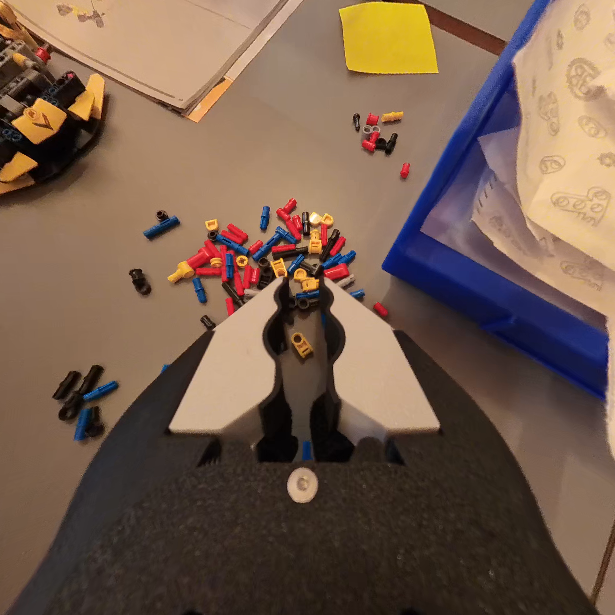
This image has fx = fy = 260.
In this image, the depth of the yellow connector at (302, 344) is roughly 6.1 inches.
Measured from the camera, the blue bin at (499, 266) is 5.2 inches away.
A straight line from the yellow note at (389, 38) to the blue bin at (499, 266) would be 9.0 inches long.
